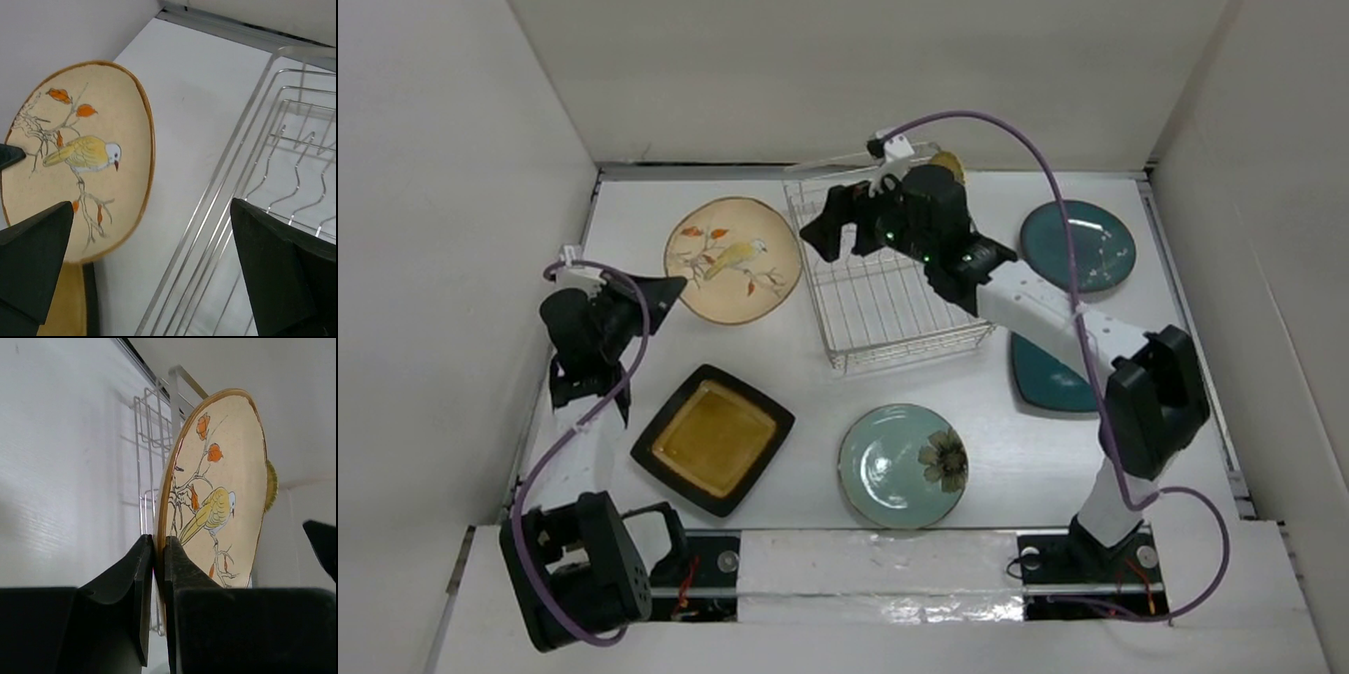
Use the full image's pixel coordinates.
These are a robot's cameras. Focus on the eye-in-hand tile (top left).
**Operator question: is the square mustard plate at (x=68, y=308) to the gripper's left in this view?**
yep

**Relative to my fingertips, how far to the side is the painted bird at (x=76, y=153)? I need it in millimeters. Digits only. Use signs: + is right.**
-79

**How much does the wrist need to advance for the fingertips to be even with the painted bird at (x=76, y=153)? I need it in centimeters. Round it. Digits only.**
11

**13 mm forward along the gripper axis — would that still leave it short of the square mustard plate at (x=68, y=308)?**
yep

